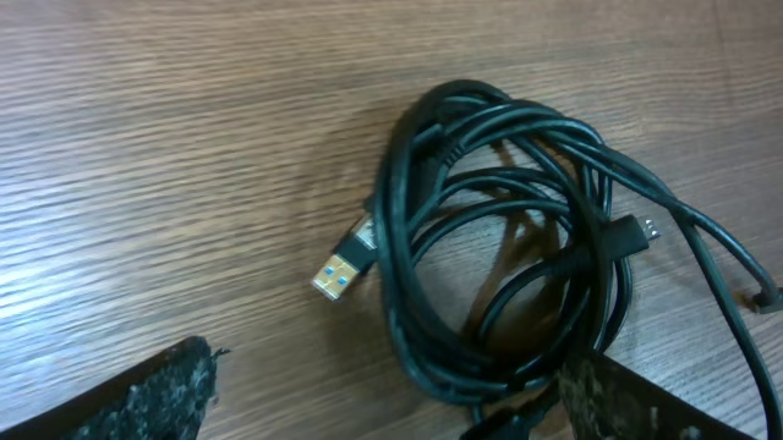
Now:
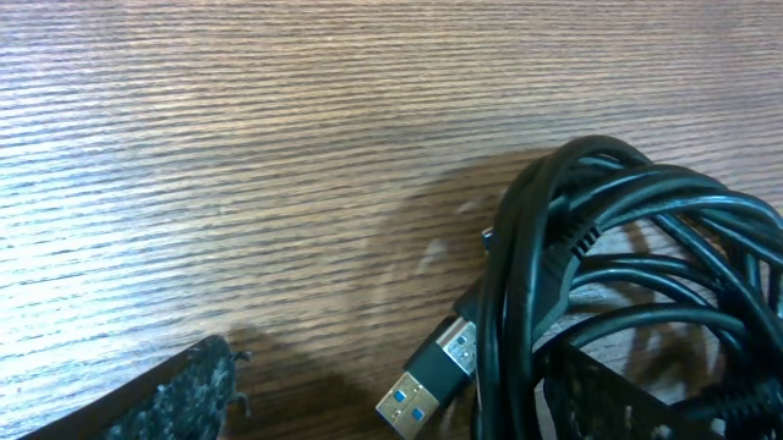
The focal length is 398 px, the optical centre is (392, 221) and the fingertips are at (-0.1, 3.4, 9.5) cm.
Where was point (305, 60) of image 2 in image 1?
[241, 31]
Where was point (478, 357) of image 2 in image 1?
[376, 233]
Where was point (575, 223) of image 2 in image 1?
[447, 142]
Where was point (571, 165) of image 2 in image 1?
[439, 101]
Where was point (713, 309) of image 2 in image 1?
[551, 200]
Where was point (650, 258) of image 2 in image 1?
[511, 170]
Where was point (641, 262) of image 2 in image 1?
[504, 172]
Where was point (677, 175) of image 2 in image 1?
[522, 106]
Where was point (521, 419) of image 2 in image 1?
[404, 267]
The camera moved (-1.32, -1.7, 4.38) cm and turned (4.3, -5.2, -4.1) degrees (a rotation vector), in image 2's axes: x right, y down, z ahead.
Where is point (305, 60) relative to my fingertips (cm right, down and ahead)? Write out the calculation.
Match in image 1: (241, 31)
Lens distortion: small
With the camera's turn undone = (241, 31) rotated by (-4.3, 5.2, 4.1) degrees = (297, 63)
Shift in x = 297 − 305 = -8 px, too small to triangulate
Depth by eye ≈ 11.3 cm
Right of the camera = (x − centre x) × depth / focal length = (305 − 392) × 11.3 / 398 = -2.5 cm
Down from the camera = (y − centre y) × depth / focal length = (60 − 221) × 11.3 / 398 = -4.6 cm
From the fingertips = (right, down, depth) − fingertips = (-2.5, -4.6, 11.3) − (-0.1, 3.4, 9.5) = (-2.4, -8.0, 1.8) cm
If I closed now, would that point be between the fingertips? no
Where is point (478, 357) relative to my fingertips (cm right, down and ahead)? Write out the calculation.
Match in image 1: (376, 233)
Lens distortion: small
With the camera's turn undone = (376, 233) rotated by (-4.3, 5.2, 4.1) degrees = (410, 263)
Shift in y = 263 − 357 = -94 px
Pixels from centre = 263 − 221 = 42 px
Depth = (focal length × move down − pixels from centre × move ahead) / shift = (398 × (-1.7) − 42 × 4.38) / (-94) = (-676.6 − 183.96) / (-94) = -860.56 / (-94) = 9.2 cm
Right of the camera = (x − centre x) × depth / focal length = (478 − 392) × 9.2 / 398 = 2.0 cm
Down from the camera = (y − centre y) × depth / focal length = (357 − 221) × 9.2 / 398 = 3.1 cm
From the fingertips = (right, down, depth) − fingertips = (2.0, 3.1, 9.2) − (-0.1, 3.4, 9.5) = (2.1, -0.3, -0.3) cm
If I closed now, would that point be between the fingertips? maybe
